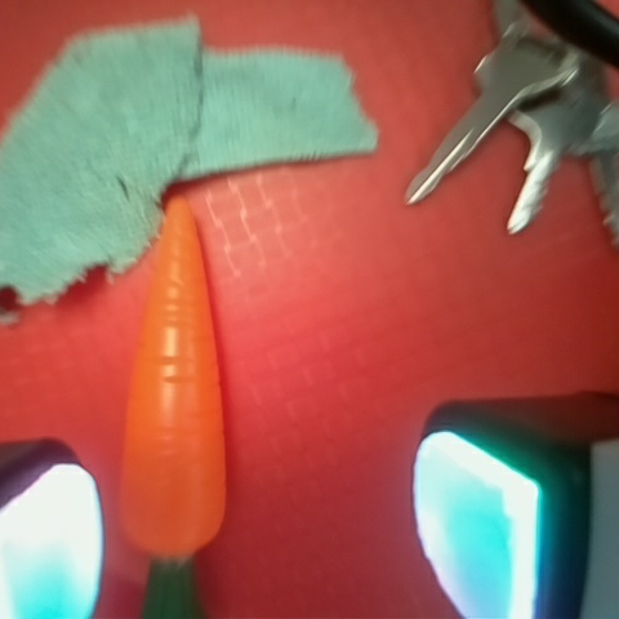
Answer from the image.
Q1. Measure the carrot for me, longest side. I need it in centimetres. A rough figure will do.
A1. 10

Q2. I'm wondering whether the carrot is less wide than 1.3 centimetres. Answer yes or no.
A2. No

